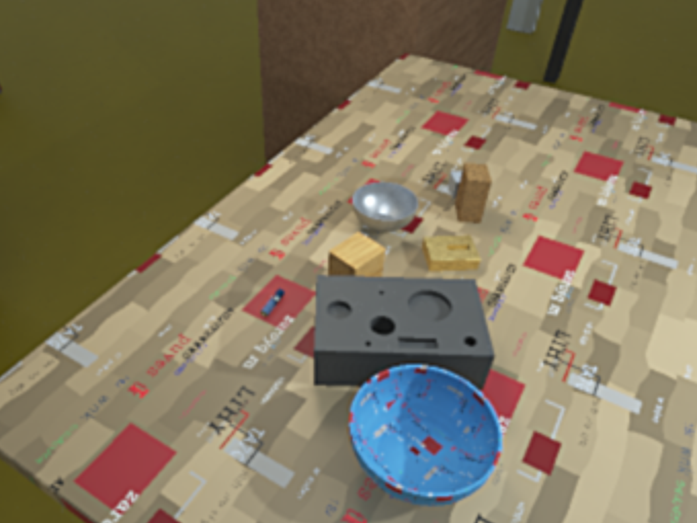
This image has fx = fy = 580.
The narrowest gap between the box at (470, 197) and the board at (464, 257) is 2.0 inches.
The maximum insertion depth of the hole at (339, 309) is 0.3 inches.
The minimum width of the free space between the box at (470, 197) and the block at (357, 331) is 7.2 inches.
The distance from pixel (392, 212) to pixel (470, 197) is 4.4 inches.
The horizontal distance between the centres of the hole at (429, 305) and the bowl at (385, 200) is 8.8 inches.
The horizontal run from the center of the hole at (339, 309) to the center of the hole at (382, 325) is 2.0 inches.
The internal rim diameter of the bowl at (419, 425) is 5.2 inches.
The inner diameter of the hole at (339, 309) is 1.1 inches.
